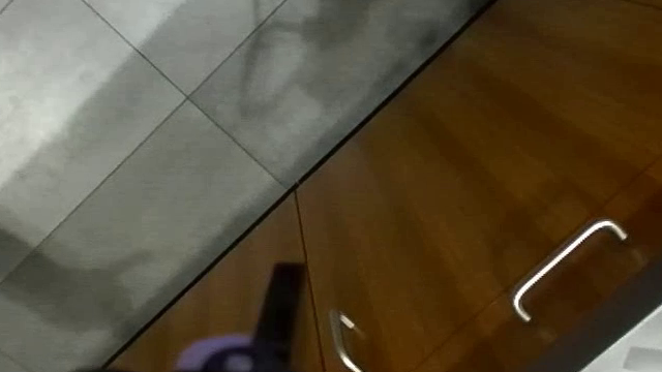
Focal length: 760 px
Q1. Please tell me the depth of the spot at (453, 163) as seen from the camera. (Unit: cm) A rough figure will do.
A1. 93 centimeters

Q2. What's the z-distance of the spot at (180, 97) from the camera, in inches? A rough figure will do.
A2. 52 inches

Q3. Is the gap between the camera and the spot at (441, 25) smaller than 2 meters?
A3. yes

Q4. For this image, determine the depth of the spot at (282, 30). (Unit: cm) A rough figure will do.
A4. 129 centimeters

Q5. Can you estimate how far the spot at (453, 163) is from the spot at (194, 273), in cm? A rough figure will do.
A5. 67 centimeters

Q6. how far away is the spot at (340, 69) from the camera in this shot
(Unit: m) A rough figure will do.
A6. 1.32 meters

